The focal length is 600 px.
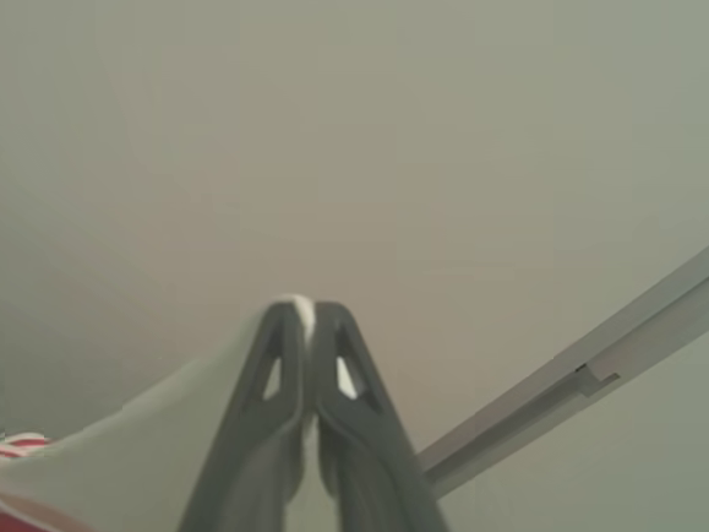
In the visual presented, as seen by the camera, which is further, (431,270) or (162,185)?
(431,270)

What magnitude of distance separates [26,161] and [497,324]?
1.158 feet

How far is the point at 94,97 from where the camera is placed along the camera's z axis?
0.352 metres

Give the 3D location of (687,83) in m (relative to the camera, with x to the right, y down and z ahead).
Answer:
(0.204, -0.111, 0.380)

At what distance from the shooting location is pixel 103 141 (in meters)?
0.367

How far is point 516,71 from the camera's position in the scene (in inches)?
14.44

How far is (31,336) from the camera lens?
44.3 centimetres

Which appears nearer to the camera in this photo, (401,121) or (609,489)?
(401,121)

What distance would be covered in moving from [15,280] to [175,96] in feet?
0.608

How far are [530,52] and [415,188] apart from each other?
106 mm

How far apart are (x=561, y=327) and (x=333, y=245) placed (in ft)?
0.645

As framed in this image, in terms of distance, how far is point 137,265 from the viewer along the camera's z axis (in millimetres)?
417

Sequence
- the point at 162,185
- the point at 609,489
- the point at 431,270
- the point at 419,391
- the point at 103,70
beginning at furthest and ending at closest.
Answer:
1. the point at 609,489
2. the point at 419,391
3. the point at 431,270
4. the point at 162,185
5. the point at 103,70

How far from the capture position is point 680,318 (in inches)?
19.25

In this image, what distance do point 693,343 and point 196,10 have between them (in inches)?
17.80

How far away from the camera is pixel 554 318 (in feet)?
1.555

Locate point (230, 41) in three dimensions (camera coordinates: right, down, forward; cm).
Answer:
(-7.1, -12.8, 34.3)

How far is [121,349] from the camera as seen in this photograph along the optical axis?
45.6 centimetres

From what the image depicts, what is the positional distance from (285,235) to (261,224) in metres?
0.019

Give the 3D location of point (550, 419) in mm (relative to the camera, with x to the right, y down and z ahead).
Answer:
(173, 137, 542)

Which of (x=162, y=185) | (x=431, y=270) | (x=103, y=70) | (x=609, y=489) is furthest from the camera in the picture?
(x=609, y=489)

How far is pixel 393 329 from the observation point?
1.530 ft
